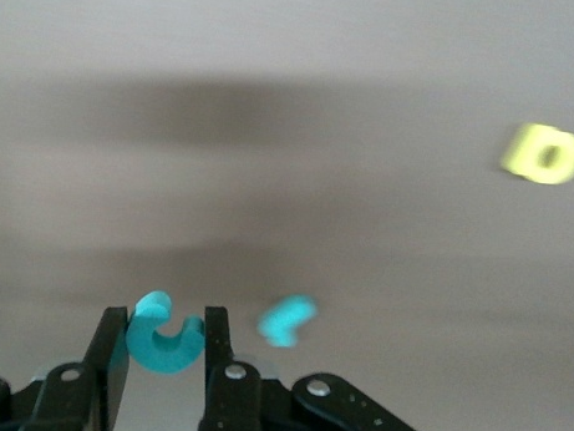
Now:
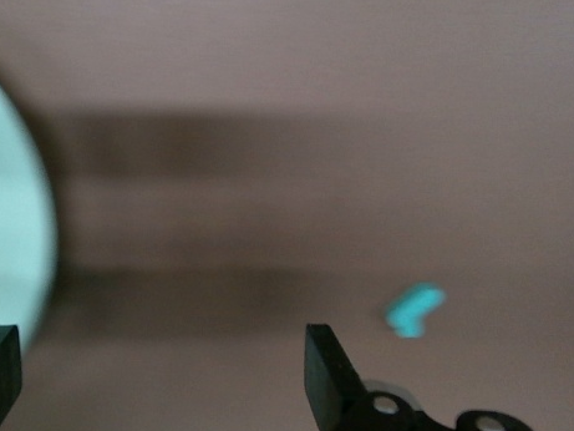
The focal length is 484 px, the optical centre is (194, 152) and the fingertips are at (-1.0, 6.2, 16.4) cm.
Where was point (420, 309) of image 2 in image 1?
[293, 320]
